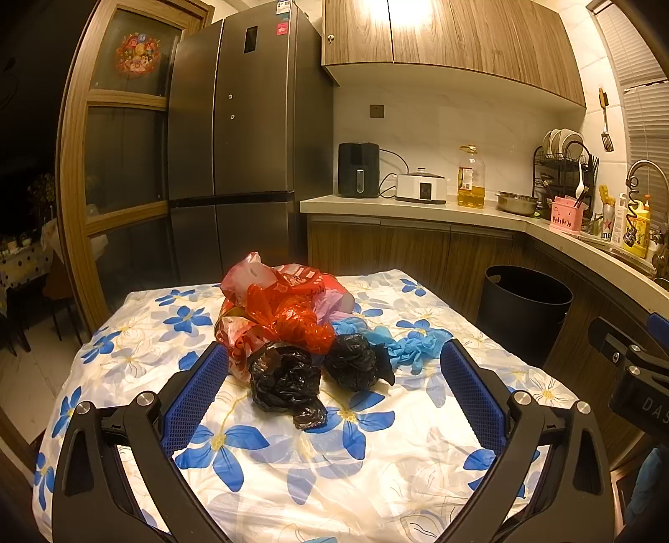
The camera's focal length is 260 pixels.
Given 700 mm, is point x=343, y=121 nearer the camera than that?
No
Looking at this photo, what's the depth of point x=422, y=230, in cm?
99.6 cm
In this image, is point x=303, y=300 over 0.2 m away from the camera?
Yes
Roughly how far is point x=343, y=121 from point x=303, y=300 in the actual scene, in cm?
144.0 cm
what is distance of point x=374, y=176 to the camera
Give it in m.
1.290 m
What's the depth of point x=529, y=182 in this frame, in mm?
1213 mm
